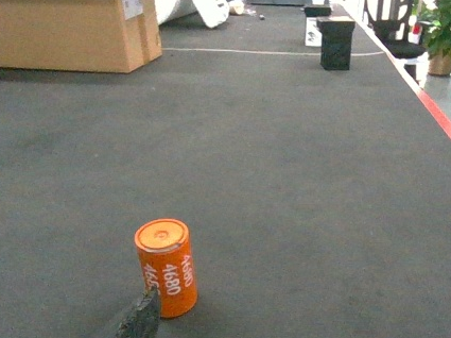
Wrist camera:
1. gripper aperture needed for the orange cap near (168,266) (cm)? Format: JSON
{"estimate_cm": 4.3}
2. Tell me the actual length of the orange cap near (168,266). (in cm) Format: JSON
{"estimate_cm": 9.1}
3. What depth would a depth sensor at the camera report for the orange cap near (168,266) (cm)? Format: JSON
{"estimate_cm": 36.1}
